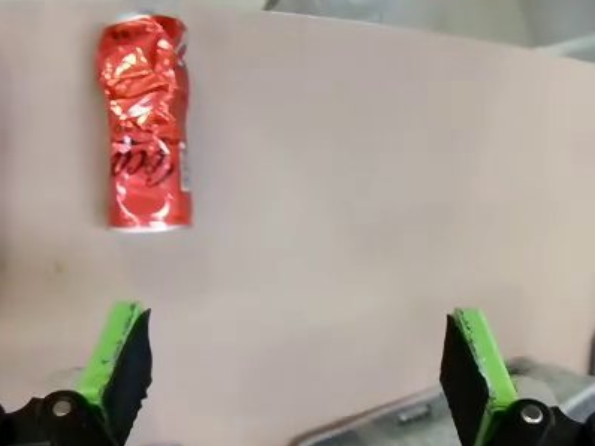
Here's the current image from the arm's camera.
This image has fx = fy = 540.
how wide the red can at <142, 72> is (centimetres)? 4.4
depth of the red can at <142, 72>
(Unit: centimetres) 30.4
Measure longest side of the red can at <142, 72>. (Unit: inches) 5.0
